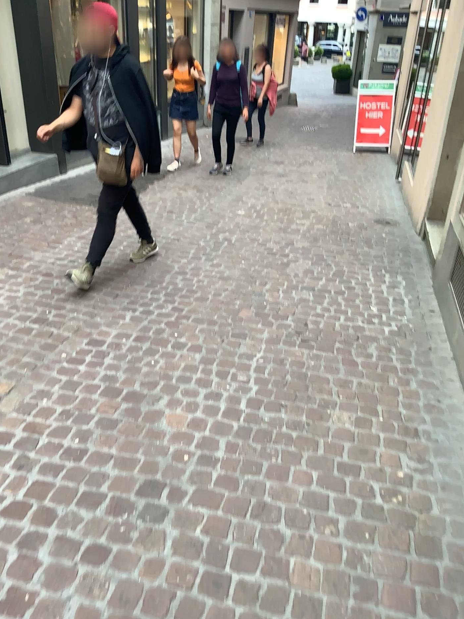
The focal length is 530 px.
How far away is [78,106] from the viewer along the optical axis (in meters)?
3.47

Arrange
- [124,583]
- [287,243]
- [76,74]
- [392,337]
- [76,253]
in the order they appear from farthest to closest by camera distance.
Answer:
[287,243] → [76,253] → [76,74] → [392,337] → [124,583]

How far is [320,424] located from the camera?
2.35 m

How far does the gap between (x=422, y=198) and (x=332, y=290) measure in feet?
5.91

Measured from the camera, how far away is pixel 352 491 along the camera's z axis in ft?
6.49

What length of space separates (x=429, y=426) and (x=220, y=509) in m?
1.04

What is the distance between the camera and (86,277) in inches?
141

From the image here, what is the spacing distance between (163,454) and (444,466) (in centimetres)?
112

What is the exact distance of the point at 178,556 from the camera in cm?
170

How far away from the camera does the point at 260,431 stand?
230 centimetres

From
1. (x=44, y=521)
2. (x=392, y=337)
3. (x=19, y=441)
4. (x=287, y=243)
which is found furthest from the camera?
(x=287, y=243)

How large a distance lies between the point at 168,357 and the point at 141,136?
148 centimetres

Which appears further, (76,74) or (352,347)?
(76,74)

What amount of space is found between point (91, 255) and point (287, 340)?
1.46 meters

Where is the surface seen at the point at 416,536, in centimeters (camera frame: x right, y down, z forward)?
(62, 77, 180)

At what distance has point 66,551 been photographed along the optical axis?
1.71 m

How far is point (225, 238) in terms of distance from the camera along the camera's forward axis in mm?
4681

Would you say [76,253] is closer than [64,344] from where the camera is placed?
No

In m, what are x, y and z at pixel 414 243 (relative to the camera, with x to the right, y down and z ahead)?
(1.63, -0.59, 4.73)

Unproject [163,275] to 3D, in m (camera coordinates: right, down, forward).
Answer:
(-0.50, -0.25, 3.88)

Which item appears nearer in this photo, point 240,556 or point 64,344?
point 240,556

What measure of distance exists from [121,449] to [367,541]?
1.00m

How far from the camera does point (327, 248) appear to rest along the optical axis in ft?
14.9
